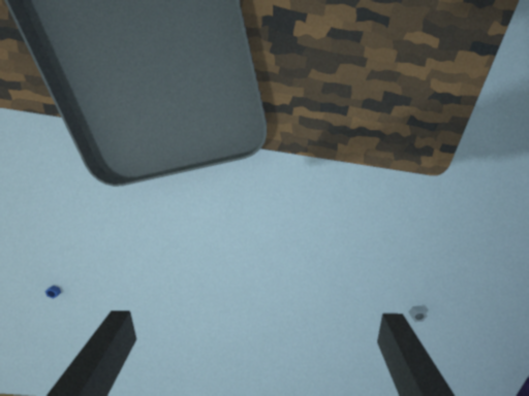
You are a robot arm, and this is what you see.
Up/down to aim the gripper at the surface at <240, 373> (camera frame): down
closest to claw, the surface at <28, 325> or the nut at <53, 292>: the nut at <53, 292>
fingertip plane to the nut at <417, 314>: 18 cm
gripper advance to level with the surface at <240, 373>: 18 cm
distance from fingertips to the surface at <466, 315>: 34 cm
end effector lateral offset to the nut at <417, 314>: right: 18 cm
